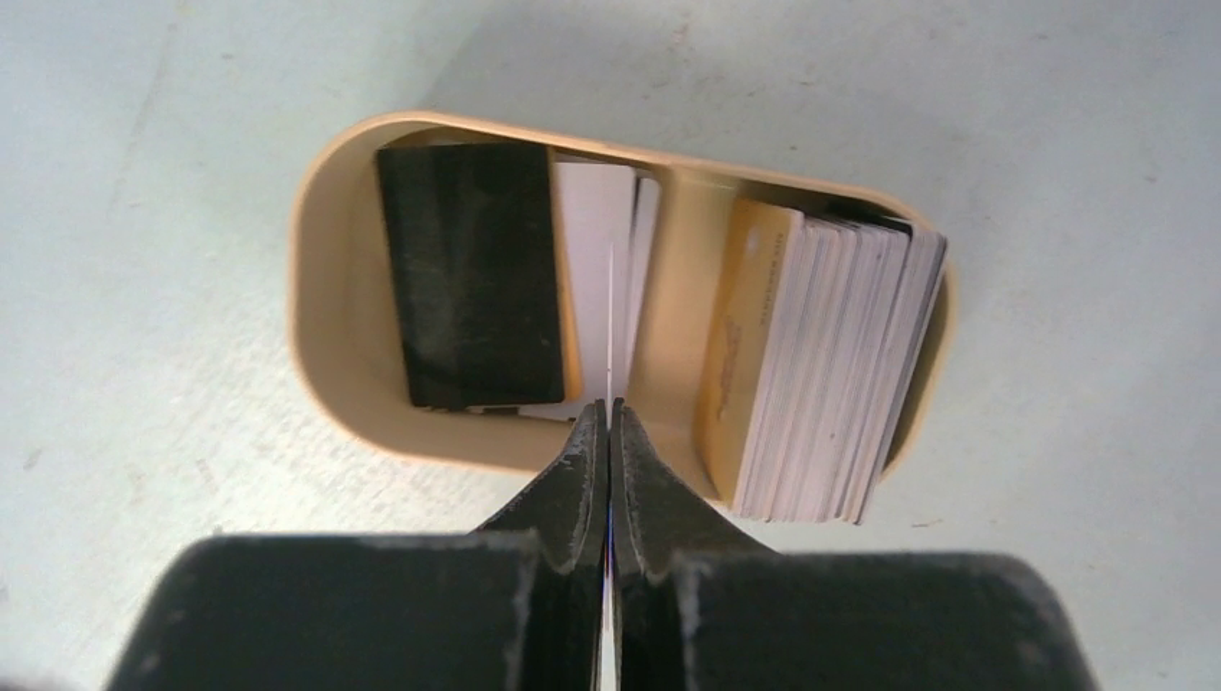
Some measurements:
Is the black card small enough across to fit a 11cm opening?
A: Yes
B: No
A
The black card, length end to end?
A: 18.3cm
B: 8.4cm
B
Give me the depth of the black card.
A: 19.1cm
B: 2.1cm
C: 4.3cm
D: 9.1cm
A
